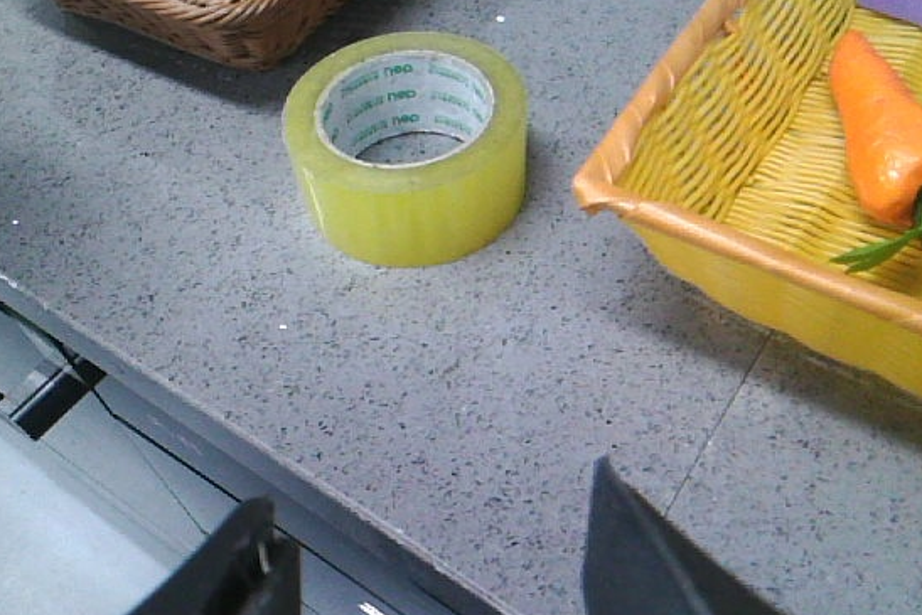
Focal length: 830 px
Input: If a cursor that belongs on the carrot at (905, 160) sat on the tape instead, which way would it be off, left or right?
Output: left
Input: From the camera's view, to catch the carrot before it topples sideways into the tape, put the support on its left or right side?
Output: left
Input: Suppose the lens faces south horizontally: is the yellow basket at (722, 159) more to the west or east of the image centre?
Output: west
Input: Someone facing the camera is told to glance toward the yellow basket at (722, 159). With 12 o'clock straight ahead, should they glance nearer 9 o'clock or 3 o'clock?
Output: 9 o'clock
